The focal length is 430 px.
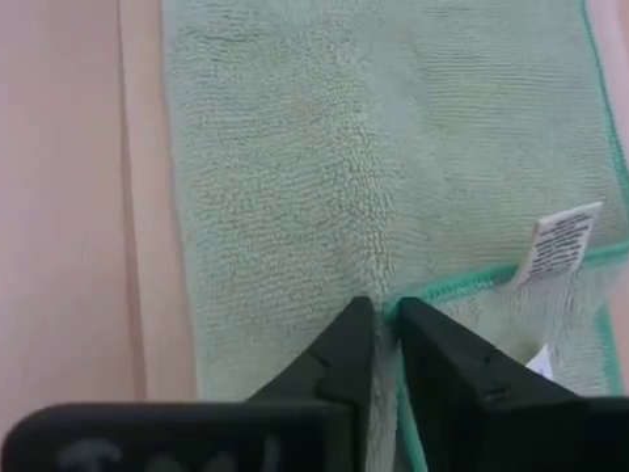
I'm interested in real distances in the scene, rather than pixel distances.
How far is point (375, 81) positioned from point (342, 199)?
5.1 cm

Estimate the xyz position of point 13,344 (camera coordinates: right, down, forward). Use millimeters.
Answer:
(-91, 33, 135)

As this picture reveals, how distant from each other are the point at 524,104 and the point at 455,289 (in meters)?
0.087

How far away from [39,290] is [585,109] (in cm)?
22.0

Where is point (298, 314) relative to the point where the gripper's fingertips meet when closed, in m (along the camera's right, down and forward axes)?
(-0.024, 0.007, 0.037)

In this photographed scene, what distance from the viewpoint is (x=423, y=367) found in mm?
83

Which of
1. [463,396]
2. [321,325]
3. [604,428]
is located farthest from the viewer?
[321,325]

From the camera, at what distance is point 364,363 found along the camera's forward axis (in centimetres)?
7.1

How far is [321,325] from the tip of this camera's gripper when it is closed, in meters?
0.042

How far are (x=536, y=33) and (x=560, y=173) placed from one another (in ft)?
0.214

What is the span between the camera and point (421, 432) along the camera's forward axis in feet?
0.283

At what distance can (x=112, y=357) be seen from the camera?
0.452ft

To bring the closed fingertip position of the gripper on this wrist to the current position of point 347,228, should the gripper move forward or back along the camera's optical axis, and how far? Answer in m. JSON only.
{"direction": "forward", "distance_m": 0.043}

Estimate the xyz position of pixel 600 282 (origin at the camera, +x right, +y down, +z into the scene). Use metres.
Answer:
(0.116, 0.019, 0.163)

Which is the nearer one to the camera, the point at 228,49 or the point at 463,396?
the point at 463,396

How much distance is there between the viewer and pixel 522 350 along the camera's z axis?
152mm

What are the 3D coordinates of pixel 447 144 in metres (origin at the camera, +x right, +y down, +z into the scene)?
(0.053, -0.036, 0.166)

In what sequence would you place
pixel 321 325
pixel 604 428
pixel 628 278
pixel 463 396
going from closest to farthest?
pixel 604 428 → pixel 463 396 → pixel 321 325 → pixel 628 278

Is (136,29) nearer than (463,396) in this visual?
No

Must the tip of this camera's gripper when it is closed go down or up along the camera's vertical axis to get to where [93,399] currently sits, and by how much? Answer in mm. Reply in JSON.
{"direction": "down", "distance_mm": 31}

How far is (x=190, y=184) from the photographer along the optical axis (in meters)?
0.150

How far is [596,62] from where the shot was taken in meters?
0.183

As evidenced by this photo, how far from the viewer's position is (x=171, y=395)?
138 mm

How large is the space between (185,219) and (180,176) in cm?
1.5

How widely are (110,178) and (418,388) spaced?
0.120m

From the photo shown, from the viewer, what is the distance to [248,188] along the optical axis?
152 mm

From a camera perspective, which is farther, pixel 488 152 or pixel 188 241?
pixel 488 152
